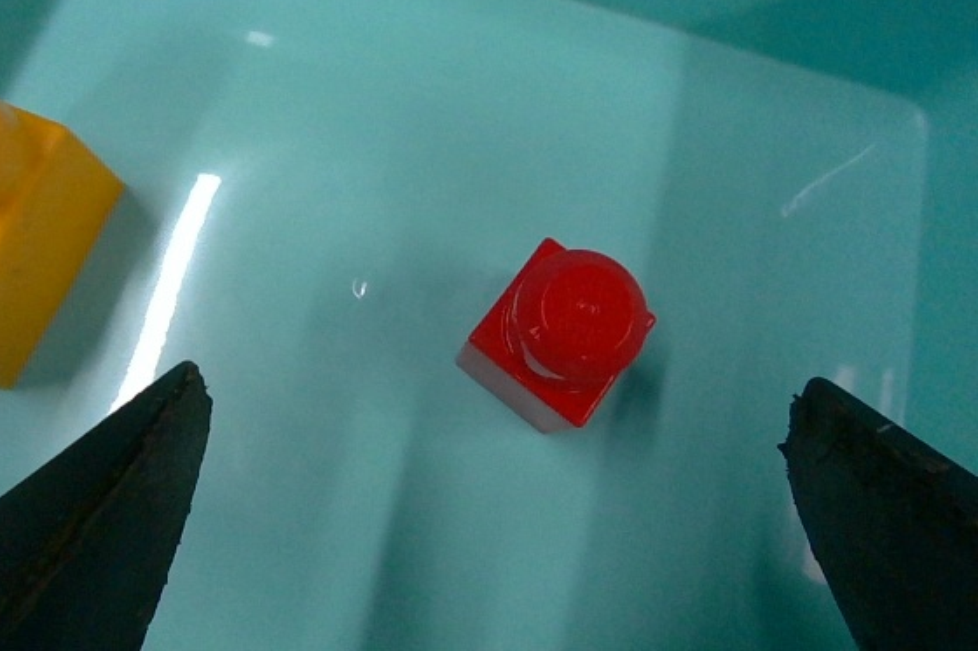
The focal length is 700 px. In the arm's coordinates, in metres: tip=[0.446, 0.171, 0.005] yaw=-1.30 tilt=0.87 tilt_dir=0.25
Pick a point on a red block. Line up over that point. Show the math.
Red block: at (559, 330)
Spot straight below the gripper: (459, 446)
Offset right in the image ~ 0.015 m
Offset up in the image ~ 0.017 m
Image right, in the arm's axes = (cos(yaw), sin(yaw)) = (cos(-1.30), sin(-1.30)) = (0.267, -0.964)
Image up, in the arm's axes = (-sin(yaw), cos(yaw)) = (0.964, 0.267)
Move = offset right * image right + offset up * image up = 0.015 * (0.267, -0.964) + 0.017 * (0.964, 0.267) = (0.020, -0.010) m
Goal = tip + move = (0.446, 0.171) + (0.020, -0.010) = (0.466, 0.161) m
Length of the move = sqrt(0.020**2 + (-0.010)**2) = 0.022 m
Already lined up (within 0.02 m)? 0.022 >= 0.02, so no
